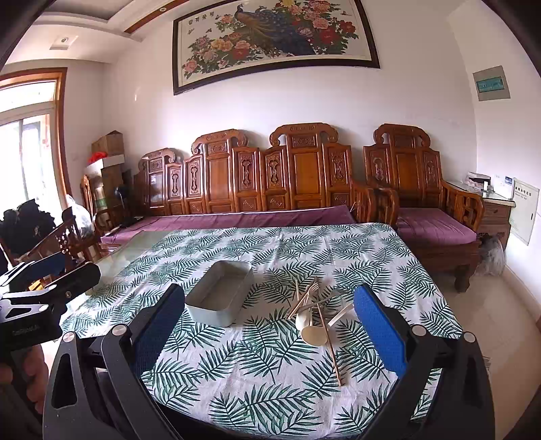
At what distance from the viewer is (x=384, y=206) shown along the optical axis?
1.032m

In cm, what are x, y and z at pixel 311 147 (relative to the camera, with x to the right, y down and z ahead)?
(31.5, -60.6, 145.1)

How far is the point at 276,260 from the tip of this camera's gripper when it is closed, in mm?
567

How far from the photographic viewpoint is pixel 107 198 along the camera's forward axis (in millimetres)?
1602

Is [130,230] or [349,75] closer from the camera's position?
[349,75]

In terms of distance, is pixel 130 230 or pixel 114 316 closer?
pixel 114 316

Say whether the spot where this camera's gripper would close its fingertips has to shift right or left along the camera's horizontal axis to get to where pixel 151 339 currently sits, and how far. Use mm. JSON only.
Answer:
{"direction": "left", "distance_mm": 54}

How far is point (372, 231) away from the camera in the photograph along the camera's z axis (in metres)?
0.807

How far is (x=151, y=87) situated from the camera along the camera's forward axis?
152.4 cm

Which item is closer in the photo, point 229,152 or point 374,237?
point 374,237

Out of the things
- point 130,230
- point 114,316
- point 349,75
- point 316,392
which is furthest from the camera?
point 130,230

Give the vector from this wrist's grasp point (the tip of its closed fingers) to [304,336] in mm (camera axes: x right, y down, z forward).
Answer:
(66, 171, 229)

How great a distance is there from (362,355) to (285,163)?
1405 millimetres

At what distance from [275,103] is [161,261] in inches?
54.44

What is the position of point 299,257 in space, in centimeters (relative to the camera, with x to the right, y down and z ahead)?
(10.2, 9.8, 68.8)

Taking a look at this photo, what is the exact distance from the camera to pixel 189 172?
1.705 meters

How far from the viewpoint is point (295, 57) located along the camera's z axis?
4.012ft

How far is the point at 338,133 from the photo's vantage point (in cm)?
141.5

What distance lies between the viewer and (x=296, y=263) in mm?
660

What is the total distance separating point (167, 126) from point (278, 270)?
179.8 cm

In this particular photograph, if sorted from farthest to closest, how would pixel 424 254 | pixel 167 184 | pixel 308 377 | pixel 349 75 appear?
pixel 167 184
pixel 349 75
pixel 424 254
pixel 308 377

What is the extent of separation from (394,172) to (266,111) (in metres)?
1.092

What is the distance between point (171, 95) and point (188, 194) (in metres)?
1.008

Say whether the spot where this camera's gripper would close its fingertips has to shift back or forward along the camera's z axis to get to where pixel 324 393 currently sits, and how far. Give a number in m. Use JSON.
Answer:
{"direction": "forward", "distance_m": 0.128}

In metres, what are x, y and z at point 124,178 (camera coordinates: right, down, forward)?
(-1.591, -0.543, 1.839)

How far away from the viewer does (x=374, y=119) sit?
4.287ft

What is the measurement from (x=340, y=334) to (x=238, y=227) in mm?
1028
